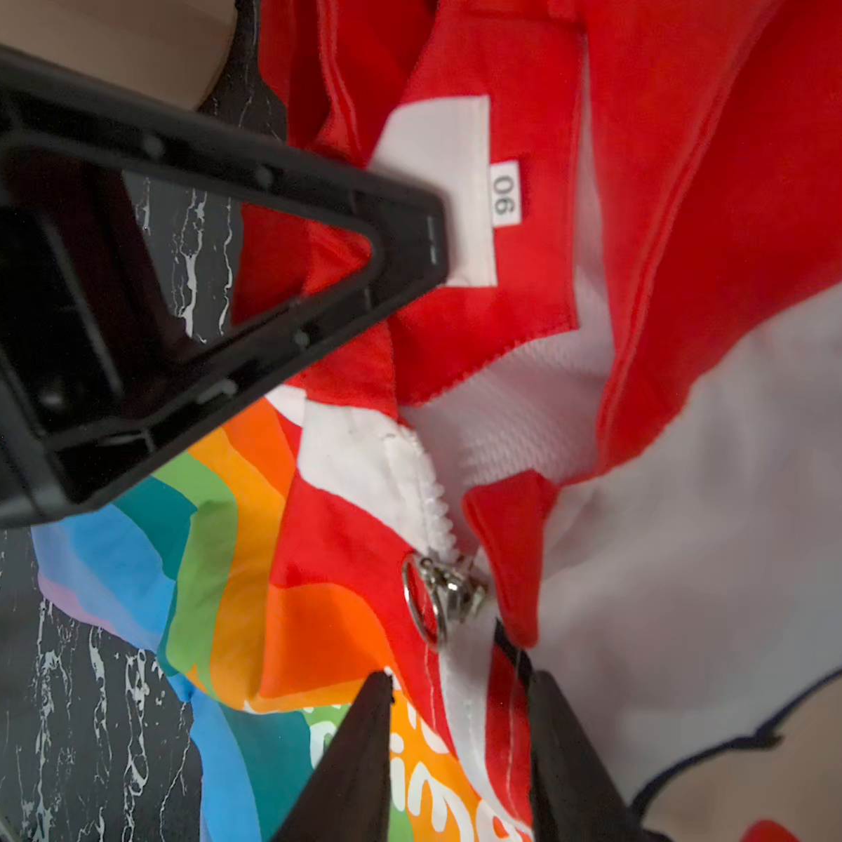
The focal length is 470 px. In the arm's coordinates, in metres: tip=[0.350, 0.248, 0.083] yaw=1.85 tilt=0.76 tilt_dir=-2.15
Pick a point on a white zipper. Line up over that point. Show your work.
White zipper: at (464, 699)
Where the gripper would land: (474, 687)
Gap right in the picture ≈ -0.003 m
Gap up in the picture ≈ -0.003 m
Picture right, in the arm's axes = (cos(yaw), sin(yaw)) = (cos(1.85), sin(1.85)) = (-0.276, 0.961)
Picture up, in the arm's axes = (-sin(yaw), cos(yaw)) = (-0.961, -0.276)
Move = gap right × picture right + gap up × picture up = -0.003 × (-0.276, 0.961) + (-0.003) × (-0.961, -0.276) = (0.004, -0.002) m
Target = tip + move = (0.350, 0.248) + (0.004, -0.002) = (0.354, 0.246) m
Distance to move = √(0.004² + (-0.002)²) = 0.004 m
Lined up before the move (within 0.02 m)? 0.004 < 0.02, so yes
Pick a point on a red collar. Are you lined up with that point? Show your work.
Red collar: at (505, 311)
Where the gripper would land: (474, 687)
Gap right in the picture ≈ 0.010 m
Gap up in the picture ≈ 0.072 m
Picture right, in the arm's axes = (cos(yaw), sin(yaw)) = (cos(1.85), sin(1.85)) = (-0.276, 0.961)
Picture up, in the arm's axes = (-sin(yaw), cos(yaw)) = (-0.961, -0.276)
Move = gap right × picture right + gap up × picture up = 0.010 × (-0.276, 0.961) + 0.072 × (-0.961, -0.276) = (-0.072, -0.010) m
Target = tip + move = (0.350, 0.248) + (-0.072, -0.010) = (0.278, 0.238) m
Distance to move = √((-0.072)² + (-0.010)²) = 0.073 m
Lined up (within 0.02 m)? 0.073 ≥ 0.02, so no
